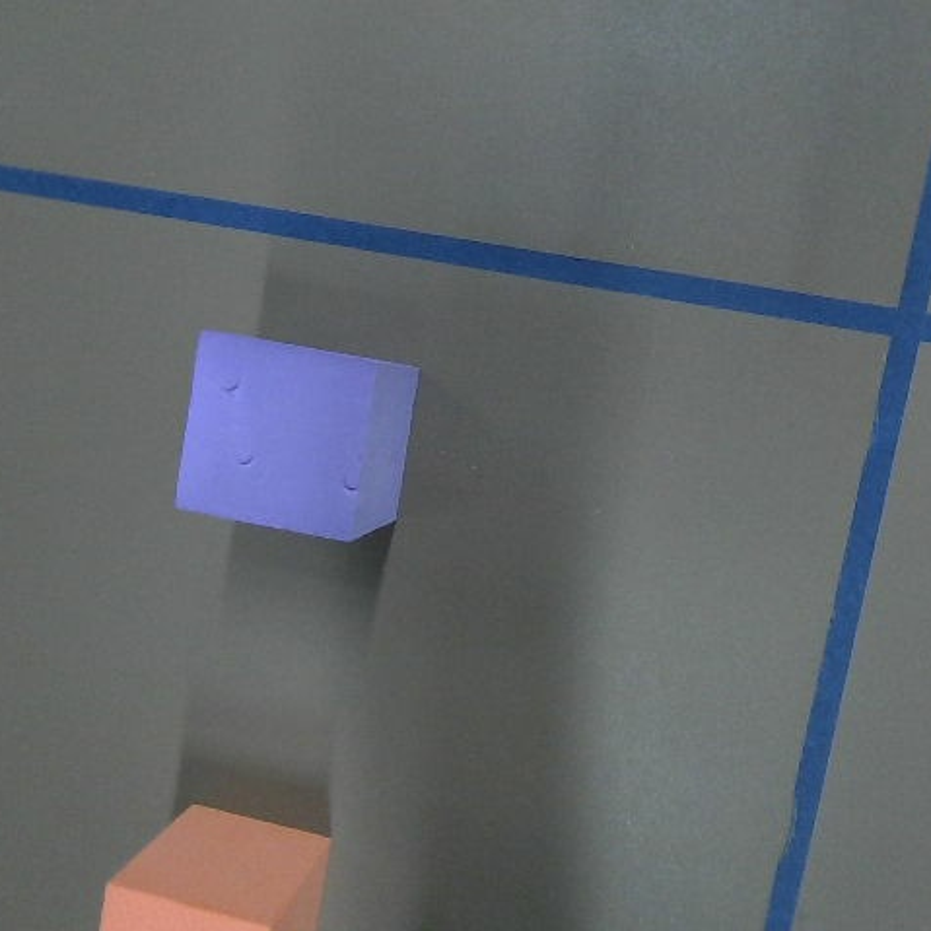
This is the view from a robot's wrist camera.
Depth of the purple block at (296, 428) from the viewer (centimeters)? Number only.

29.4

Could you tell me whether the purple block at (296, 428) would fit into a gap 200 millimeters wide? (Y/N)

Y

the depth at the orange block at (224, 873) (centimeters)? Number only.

32.9

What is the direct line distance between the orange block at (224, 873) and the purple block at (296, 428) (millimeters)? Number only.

169

